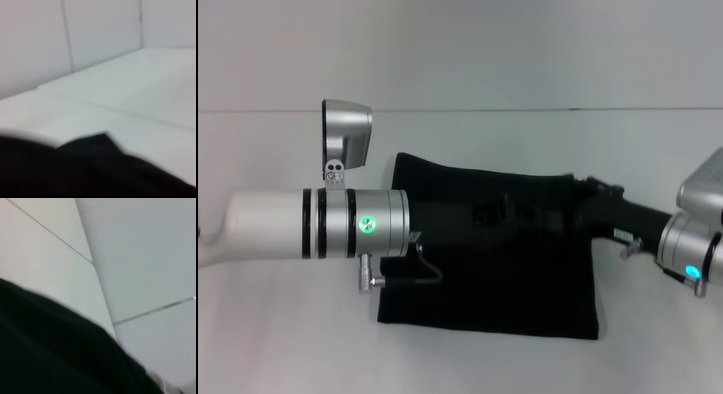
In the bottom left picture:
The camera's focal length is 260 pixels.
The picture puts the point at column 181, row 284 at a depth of 702 millimeters.
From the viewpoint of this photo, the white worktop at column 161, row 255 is 722 millimeters away.
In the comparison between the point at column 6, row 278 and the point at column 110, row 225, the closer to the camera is the point at column 6, row 278.
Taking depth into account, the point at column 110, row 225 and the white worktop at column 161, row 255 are 176 millimeters apart.
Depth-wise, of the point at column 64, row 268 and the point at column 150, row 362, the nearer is the point at column 64, row 268.
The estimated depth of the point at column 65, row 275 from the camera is 528 millimeters.
